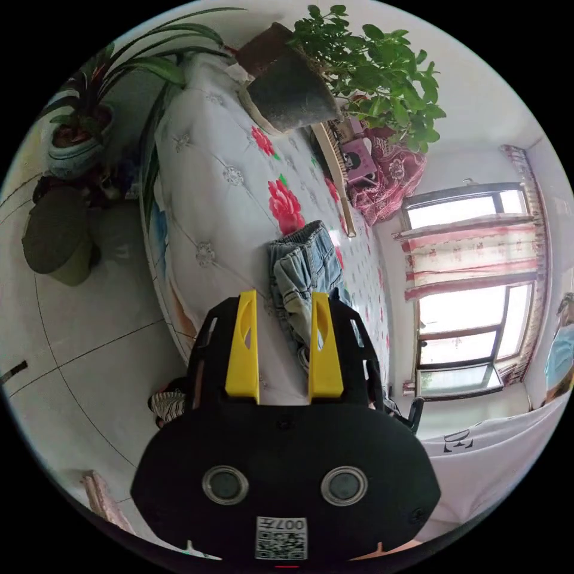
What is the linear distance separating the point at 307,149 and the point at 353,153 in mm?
386

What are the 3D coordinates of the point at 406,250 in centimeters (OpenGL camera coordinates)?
(128.4, 44.6, -154.4)

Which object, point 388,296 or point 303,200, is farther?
point 388,296

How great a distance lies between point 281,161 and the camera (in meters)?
0.30

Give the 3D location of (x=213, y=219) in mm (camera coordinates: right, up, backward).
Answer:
(-88, 84, -174)

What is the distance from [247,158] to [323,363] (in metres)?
0.28

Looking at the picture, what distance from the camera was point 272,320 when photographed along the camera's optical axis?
0.21m

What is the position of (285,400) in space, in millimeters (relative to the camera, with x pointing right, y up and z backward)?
(-5, -170, -231)

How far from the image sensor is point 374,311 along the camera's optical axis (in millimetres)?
986

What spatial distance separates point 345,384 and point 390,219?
197.6 cm

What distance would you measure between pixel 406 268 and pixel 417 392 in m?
1.65

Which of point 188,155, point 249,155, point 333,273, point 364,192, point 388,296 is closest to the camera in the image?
point 188,155

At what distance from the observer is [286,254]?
209 millimetres

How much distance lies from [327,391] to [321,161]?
71.9cm

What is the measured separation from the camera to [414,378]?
180.0cm

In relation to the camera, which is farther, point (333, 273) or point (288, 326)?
point (333, 273)

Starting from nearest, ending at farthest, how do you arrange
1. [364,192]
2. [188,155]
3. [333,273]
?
[188,155]
[333,273]
[364,192]

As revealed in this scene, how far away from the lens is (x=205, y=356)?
72 millimetres

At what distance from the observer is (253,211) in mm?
209

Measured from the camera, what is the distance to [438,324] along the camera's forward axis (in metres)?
1.61

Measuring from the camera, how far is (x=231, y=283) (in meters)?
0.19

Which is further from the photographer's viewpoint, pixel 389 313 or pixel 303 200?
pixel 389 313

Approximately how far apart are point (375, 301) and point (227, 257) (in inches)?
43.25
